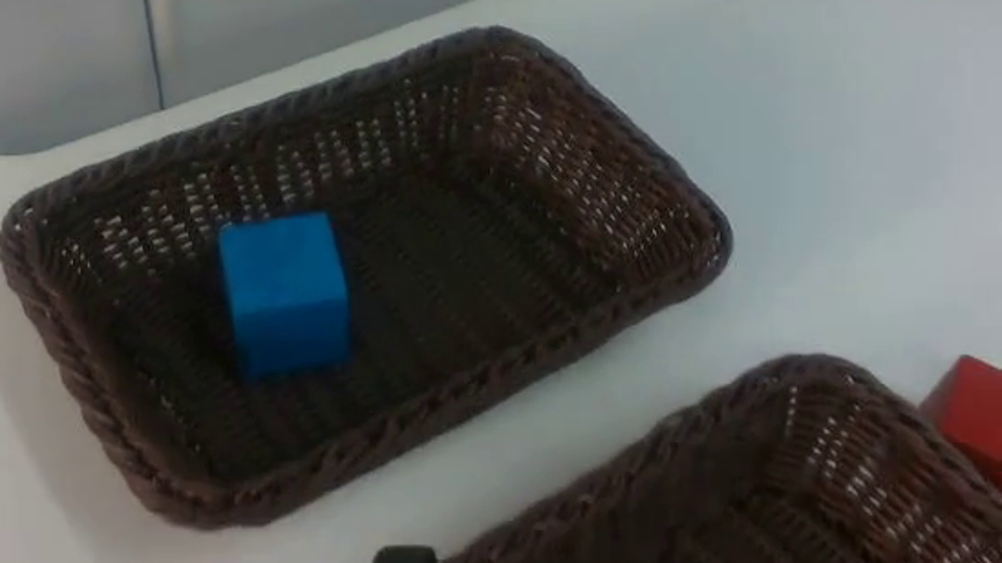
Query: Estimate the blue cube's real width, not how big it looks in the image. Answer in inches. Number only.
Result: 2.0
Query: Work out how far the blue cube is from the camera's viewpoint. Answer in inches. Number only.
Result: 18.6
